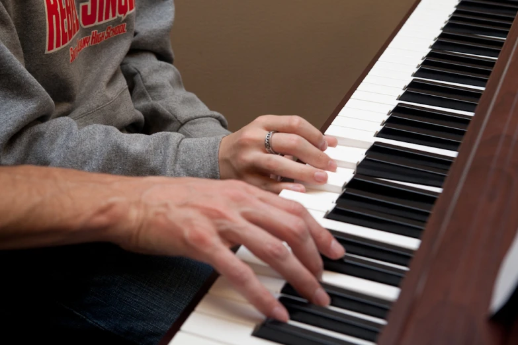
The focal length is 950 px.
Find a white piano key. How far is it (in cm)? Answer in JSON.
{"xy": [325, 279], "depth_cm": 75.5}
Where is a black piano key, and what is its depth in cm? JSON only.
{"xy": [349, 300], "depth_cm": 73.3}
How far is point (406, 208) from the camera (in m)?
0.837
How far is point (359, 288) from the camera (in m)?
0.743
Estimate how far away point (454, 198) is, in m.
0.771
